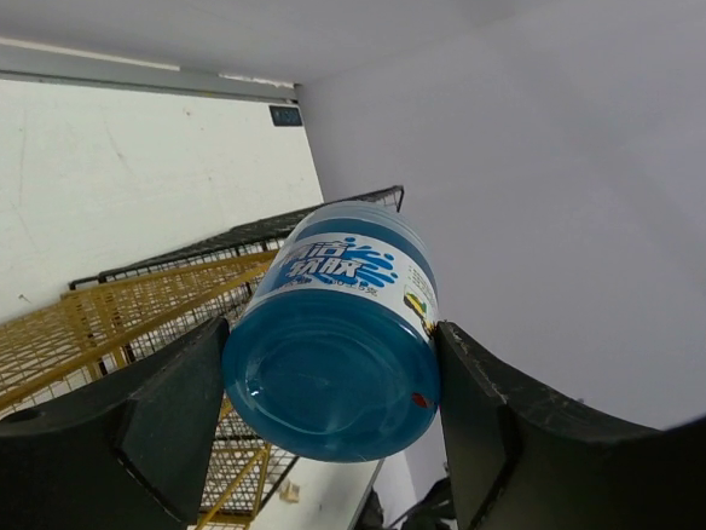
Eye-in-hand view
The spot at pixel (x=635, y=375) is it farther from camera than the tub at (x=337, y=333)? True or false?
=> True.
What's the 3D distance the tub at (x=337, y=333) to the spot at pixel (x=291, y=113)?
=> 77.4 cm.
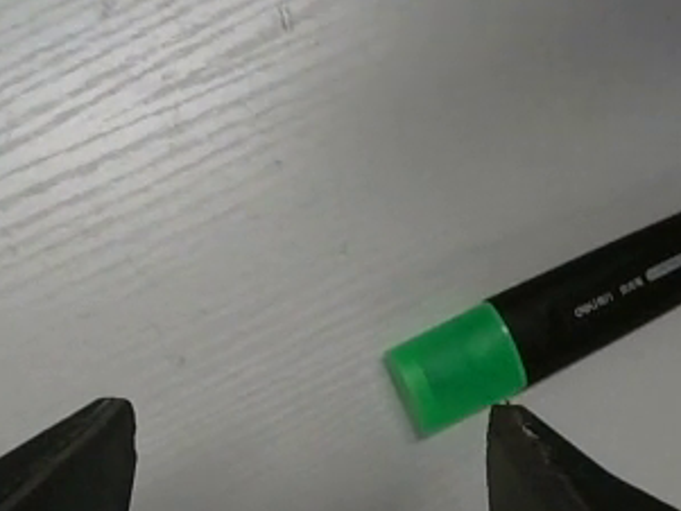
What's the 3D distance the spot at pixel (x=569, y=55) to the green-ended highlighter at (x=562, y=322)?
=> 8.0 cm.
